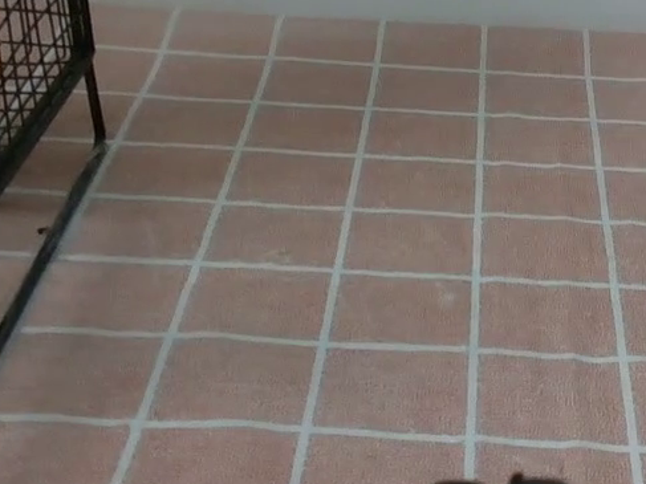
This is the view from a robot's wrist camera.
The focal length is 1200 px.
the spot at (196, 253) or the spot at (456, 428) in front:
the spot at (456, 428)
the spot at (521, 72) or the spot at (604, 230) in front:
the spot at (604, 230)
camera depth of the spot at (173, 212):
45 centimetres
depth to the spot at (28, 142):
42 centimetres
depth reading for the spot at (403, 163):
48 centimetres
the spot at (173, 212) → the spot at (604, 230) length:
16 centimetres
